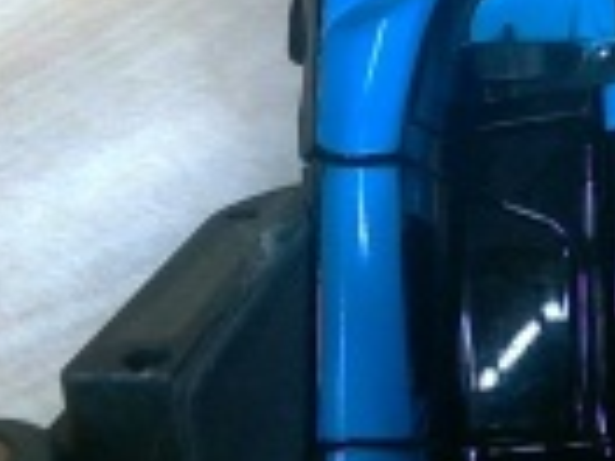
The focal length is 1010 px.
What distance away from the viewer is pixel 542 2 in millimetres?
82

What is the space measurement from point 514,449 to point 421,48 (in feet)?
0.111

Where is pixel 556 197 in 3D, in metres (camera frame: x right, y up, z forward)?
(0.020, 0.003, 0.079)

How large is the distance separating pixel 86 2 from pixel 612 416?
8.7cm

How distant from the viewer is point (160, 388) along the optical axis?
2.66 inches

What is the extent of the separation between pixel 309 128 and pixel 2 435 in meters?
0.033

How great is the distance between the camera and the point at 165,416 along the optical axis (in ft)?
0.223

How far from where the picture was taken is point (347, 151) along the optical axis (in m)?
0.086

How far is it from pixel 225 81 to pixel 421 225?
49 mm

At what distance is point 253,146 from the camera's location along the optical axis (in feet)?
0.407

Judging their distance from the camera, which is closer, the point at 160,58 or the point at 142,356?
the point at 142,356

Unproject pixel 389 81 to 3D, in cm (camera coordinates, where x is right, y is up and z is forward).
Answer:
(0.7, 1.2, 8.5)

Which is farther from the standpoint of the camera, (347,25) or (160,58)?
(160,58)

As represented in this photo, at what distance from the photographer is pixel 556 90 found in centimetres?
8.0

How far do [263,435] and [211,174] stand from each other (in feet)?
0.169

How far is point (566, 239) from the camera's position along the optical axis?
0.078 metres

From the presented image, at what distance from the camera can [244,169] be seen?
12.4cm

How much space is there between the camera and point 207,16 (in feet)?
0.421

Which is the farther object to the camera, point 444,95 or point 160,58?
point 160,58

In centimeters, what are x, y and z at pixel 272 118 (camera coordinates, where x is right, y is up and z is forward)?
(-0.3, 1.3, 12.4)
